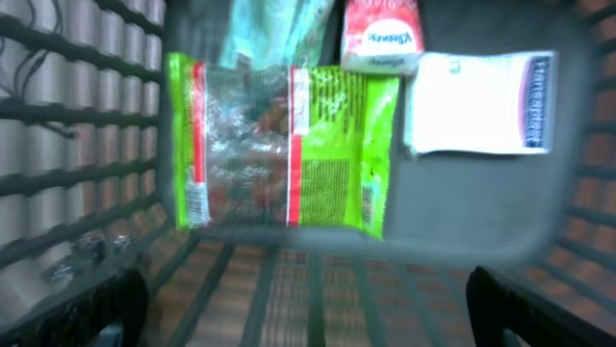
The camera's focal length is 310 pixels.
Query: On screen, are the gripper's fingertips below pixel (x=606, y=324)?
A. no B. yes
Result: A
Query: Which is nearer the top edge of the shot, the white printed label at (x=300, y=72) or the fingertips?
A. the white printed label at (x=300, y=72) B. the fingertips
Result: A
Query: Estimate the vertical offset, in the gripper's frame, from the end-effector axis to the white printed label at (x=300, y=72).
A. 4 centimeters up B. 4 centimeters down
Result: A
